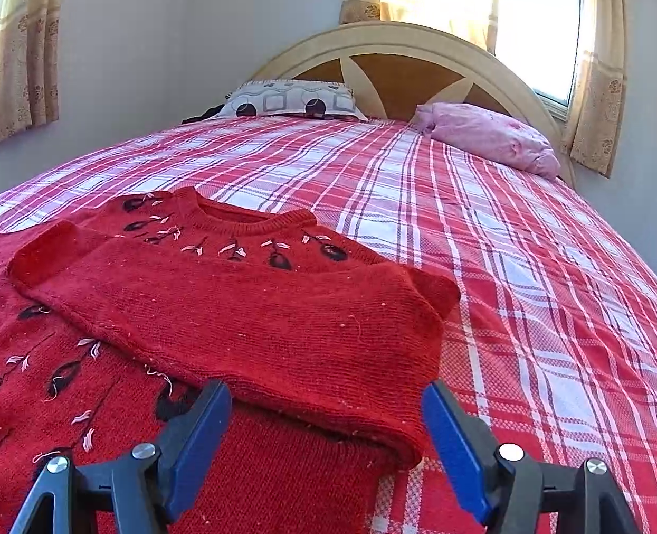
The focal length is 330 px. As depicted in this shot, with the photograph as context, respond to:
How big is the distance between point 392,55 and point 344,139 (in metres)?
0.922

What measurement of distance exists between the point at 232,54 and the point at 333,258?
191.5 cm

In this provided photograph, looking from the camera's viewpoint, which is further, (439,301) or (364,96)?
(364,96)

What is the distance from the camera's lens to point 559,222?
534mm

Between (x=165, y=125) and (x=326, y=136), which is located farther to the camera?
(x=165, y=125)

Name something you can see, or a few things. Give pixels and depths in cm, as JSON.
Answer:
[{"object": "red knitted sweater", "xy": [269, 327], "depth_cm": 18.6}, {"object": "wooden headboard", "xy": [401, 57], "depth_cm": 133.0}, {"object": "patterned pillow", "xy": [291, 102], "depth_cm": 117.2}, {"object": "plaid bed", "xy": [560, 306], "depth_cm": 26.7}, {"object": "pink pillow", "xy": [491, 139], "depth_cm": 99.8}]

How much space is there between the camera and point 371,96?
147.7cm

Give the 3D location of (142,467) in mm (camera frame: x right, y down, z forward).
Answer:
(-44, 46, 56)

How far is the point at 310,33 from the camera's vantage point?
4.709ft

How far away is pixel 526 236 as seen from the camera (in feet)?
1.385

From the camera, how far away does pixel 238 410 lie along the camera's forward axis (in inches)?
5.49

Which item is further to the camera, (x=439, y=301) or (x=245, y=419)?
(x=439, y=301)

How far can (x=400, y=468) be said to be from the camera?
122 millimetres

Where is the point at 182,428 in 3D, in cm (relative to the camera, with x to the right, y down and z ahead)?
(-4.0, 4.3, 7.5)

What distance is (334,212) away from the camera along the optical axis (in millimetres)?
381

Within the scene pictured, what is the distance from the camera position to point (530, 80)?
1254mm

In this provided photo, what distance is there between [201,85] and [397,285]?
210.0 cm

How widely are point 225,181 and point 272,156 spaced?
8.50 inches
